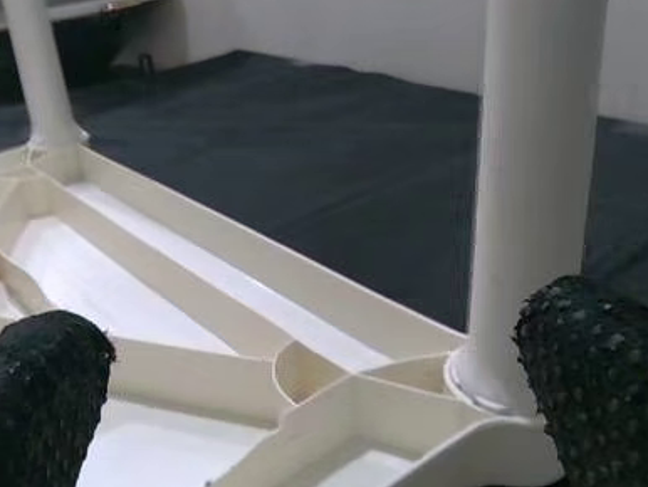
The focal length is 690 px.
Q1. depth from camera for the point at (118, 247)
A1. The camera is 450 millimeters from the point at (118, 247).

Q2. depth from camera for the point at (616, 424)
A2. The camera is 78 millimeters from the point at (616, 424).

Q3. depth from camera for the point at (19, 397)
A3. The camera is 71 millimeters from the point at (19, 397).

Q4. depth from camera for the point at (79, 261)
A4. The camera is 450 millimeters from the point at (79, 261).

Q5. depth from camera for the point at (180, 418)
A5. The camera is 290 millimeters from the point at (180, 418).

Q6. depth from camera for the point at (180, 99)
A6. The camera is 857 millimeters from the point at (180, 99).

